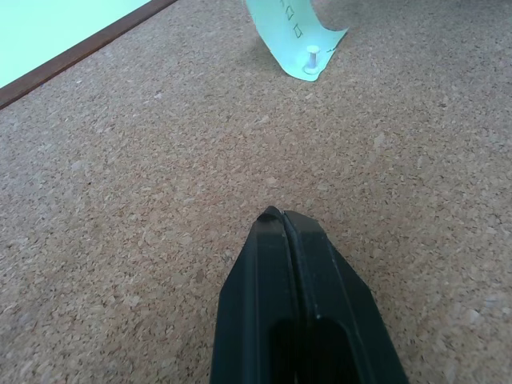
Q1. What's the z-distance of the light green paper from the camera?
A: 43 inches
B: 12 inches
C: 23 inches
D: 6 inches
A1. D: 6 inches

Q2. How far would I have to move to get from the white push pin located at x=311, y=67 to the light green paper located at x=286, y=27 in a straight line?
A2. 1 inch

